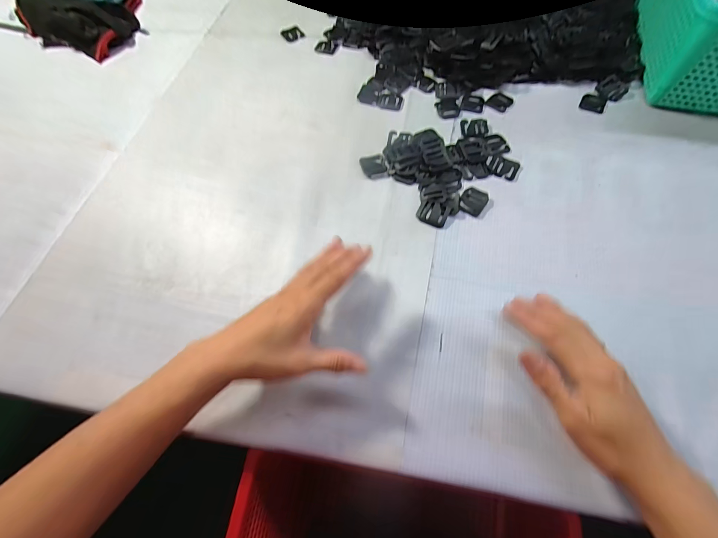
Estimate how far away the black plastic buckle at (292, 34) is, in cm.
56.4
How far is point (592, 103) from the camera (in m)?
0.453
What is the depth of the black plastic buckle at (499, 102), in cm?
46.8
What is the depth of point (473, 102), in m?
0.465
